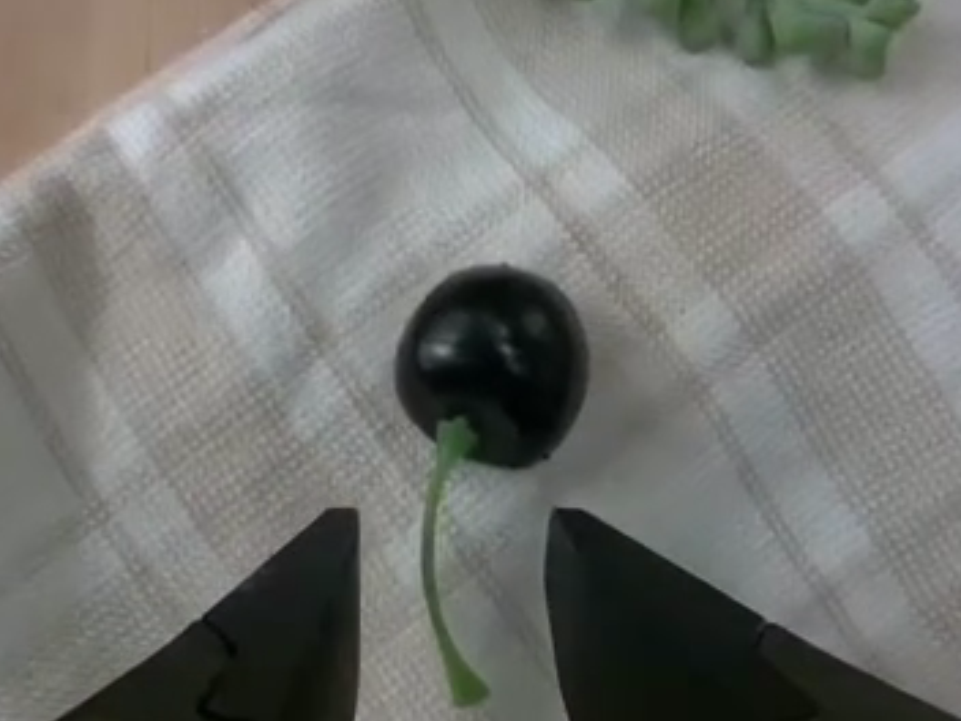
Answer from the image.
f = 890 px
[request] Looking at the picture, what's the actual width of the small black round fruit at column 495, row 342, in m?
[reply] 0.023 m
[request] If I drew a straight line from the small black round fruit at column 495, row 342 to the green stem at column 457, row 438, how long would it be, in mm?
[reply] 13 mm
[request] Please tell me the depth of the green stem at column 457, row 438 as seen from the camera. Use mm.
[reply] 108 mm
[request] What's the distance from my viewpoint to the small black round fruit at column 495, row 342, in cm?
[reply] 10.6 cm
